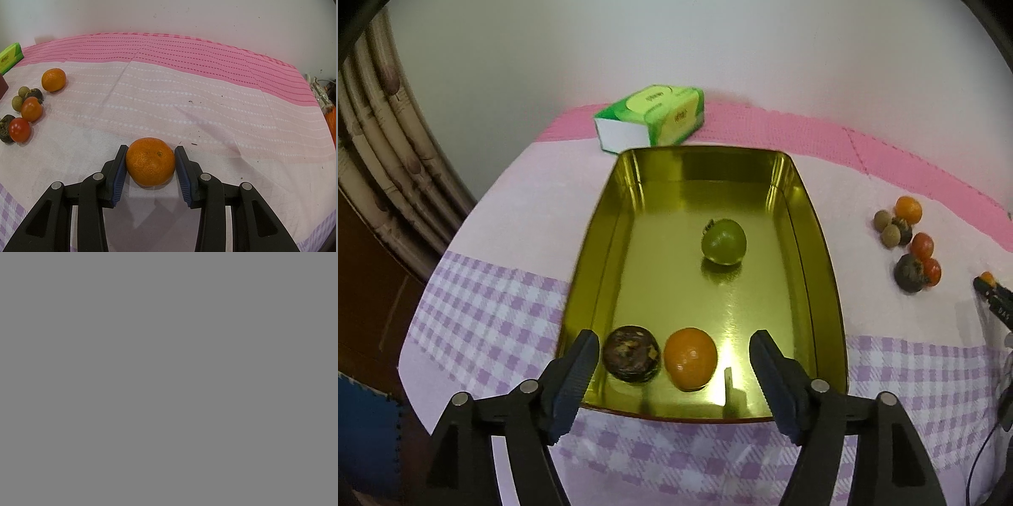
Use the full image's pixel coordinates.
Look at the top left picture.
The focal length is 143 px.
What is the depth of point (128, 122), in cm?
15.0
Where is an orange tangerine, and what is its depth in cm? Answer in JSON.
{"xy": [150, 161], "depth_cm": 9.5}
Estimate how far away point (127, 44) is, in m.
0.275
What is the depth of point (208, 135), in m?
0.140
